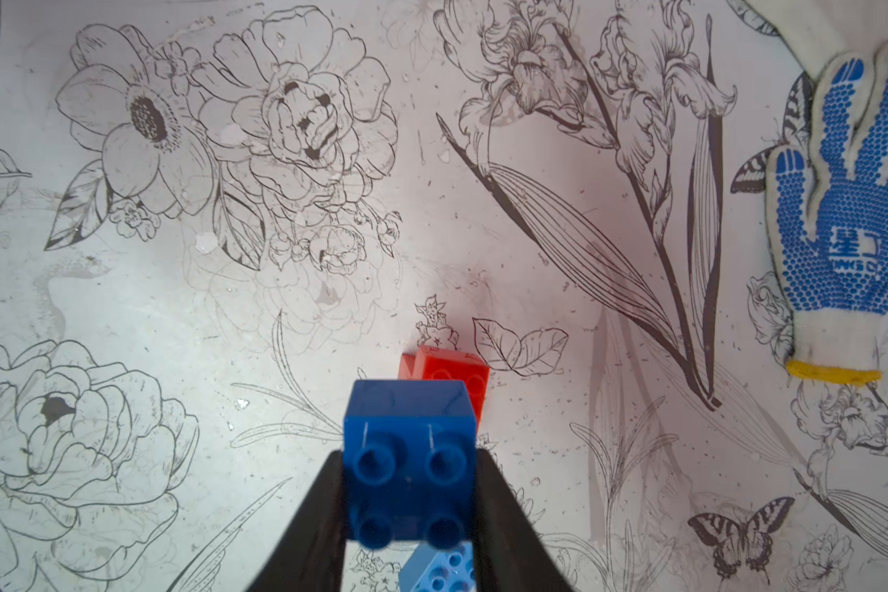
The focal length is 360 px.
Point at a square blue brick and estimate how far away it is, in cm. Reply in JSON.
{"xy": [411, 421], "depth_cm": 8.1}
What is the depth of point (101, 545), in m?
0.198
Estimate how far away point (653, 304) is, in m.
0.242
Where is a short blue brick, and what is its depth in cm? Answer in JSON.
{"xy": [435, 571], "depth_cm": 20.5}
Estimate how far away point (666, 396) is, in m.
0.248
